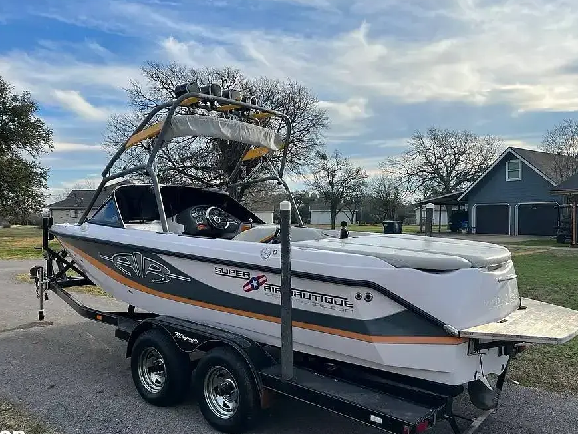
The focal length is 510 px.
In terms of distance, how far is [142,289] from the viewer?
5.08 meters

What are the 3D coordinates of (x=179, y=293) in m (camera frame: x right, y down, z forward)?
(-0.99, 0.69, 4.67)

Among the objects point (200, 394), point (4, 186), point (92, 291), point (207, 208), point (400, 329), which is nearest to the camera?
point (400, 329)

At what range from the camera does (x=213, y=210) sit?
5.93 m

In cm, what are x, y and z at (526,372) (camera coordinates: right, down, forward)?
(248, 162, 523)

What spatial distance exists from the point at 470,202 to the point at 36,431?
2981 cm

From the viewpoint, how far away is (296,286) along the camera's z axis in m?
3.80

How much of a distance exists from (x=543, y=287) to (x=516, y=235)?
1972cm

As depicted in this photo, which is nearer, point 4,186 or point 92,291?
point 92,291

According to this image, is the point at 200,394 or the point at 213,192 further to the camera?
the point at 213,192

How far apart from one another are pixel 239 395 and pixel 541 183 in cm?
2795

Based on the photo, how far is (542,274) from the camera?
11918 millimetres

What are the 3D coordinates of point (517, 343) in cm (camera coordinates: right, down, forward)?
(168, 93, 370)

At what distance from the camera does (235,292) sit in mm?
4197

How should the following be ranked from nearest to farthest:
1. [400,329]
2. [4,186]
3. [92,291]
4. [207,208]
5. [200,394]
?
[400,329], [200,394], [207,208], [92,291], [4,186]

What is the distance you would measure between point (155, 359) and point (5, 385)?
1.66 meters

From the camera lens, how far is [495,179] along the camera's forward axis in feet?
97.3

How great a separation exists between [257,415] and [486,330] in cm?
176

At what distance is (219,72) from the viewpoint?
2595 centimetres

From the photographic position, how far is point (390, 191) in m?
52.2

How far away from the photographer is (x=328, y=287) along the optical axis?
360 cm

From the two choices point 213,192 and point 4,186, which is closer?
point 213,192

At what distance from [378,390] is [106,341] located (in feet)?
14.5
